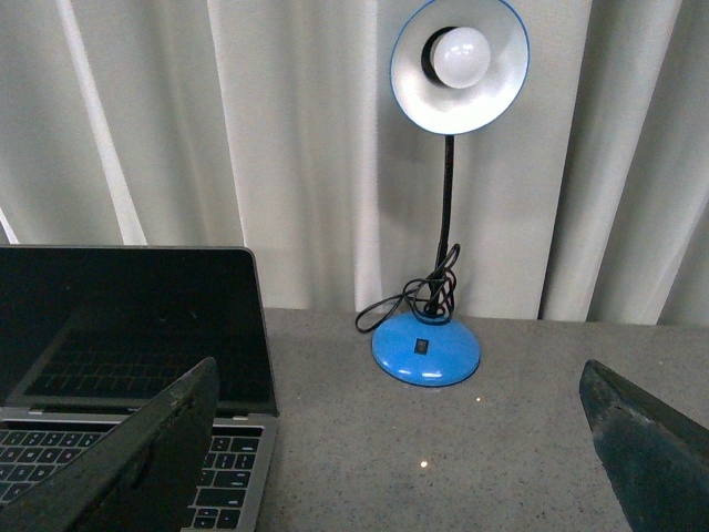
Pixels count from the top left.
The laptop at pixel <102, 359> is not as close as the blue desk lamp at pixel <459, 65> to which side edge of the photo, left or right? Answer: right
Suppose the image is a map with north at the top. Is the laptop at pixel <102, 359> north of the blue desk lamp at pixel <459, 65>? Answer: no
If an outpainting tool extended the scene outward past the blue desk lamp at pixel <459, 65>, away from the laptop at pixel <102, 359>, which border would grow, left or right? Answer: right
